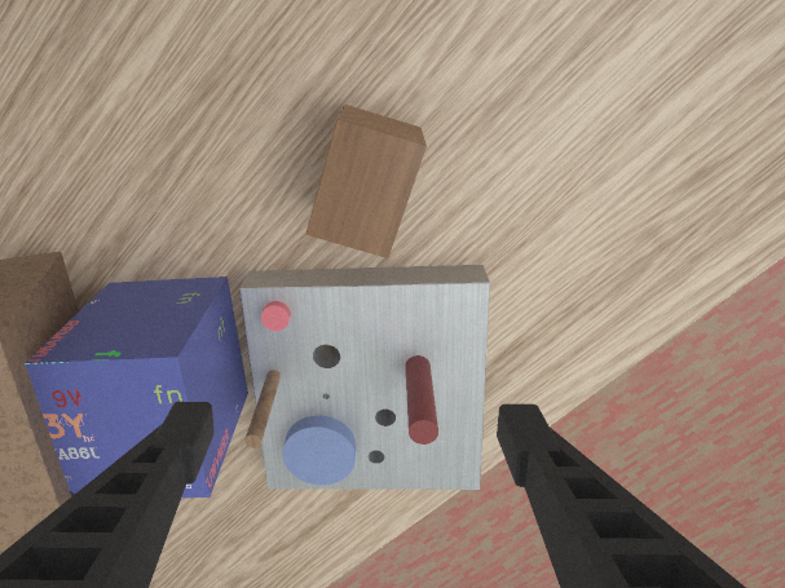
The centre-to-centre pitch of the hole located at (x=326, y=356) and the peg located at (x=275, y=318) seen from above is 1.6 inches.
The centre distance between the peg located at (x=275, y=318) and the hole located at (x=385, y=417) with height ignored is 3.9 inches.
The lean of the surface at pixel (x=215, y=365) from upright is 0°.
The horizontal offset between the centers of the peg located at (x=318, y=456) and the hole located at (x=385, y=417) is 1.9 inches.
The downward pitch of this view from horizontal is 65°.
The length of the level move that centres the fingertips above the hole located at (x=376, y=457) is 7.3 inches.
